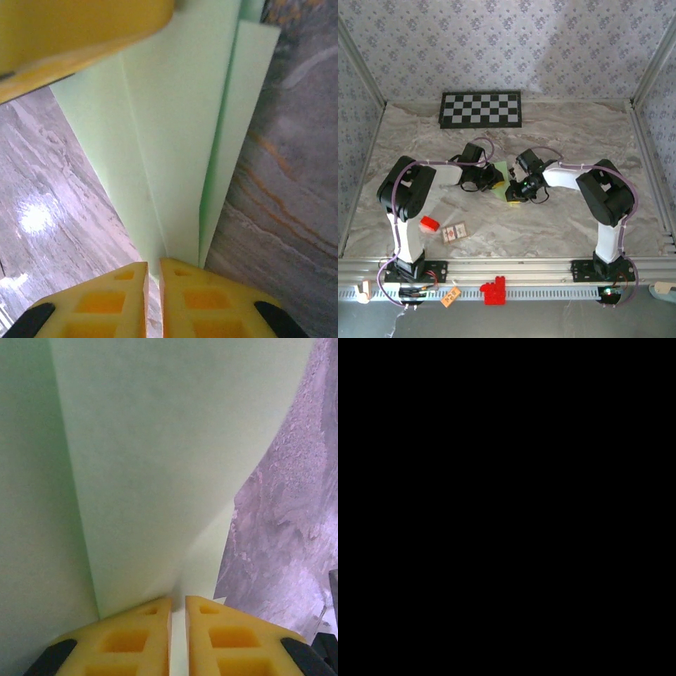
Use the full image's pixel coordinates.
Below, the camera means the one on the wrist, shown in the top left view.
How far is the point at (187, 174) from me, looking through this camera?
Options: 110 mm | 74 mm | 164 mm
74 mm
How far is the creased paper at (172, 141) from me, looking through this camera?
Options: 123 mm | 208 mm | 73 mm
73 mm
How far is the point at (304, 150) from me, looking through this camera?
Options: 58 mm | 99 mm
58 mm
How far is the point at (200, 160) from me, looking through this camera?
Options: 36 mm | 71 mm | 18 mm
71 mm
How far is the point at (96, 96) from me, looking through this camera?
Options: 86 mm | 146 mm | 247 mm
86 mm
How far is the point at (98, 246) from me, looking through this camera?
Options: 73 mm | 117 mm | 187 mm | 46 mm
117 mm
